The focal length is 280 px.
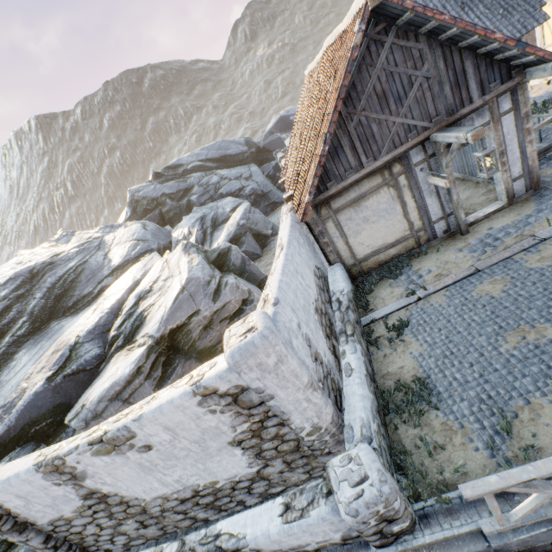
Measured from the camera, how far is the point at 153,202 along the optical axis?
74.4 ft

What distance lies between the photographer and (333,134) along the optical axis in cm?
645

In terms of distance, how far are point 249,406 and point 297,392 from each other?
70cm

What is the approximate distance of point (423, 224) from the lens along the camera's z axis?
310 inches

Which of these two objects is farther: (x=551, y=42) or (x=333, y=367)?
(x=551, y=42)

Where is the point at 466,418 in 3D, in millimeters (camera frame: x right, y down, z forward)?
(3036, 2279, 4406)

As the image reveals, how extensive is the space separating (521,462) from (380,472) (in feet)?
6.52

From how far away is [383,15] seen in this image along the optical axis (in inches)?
215

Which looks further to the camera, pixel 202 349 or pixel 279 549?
pixel 202 349

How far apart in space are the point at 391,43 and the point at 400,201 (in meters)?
3.46

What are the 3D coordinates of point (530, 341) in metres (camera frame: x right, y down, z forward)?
(4.40, 1.13, 4.78)

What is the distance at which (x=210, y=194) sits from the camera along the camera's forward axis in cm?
2148

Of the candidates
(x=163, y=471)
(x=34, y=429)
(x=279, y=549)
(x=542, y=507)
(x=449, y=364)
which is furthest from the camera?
(x=34, y=429)

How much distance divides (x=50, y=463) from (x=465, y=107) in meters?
10.6

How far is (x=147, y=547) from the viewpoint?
5598 millimetres

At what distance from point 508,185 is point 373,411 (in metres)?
7.13

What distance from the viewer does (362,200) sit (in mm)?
7465

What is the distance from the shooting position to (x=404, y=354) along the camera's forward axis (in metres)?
5.86

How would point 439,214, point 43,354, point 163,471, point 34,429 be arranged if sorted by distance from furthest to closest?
point 43,354 → point 34,429 → point 439,214 → point 163,471

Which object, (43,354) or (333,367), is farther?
(43,354)

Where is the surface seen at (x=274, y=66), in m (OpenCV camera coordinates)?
(-0.35, -56.88, 75.06)

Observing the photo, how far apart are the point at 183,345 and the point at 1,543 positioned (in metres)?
5.55

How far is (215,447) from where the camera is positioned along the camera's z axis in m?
4.30
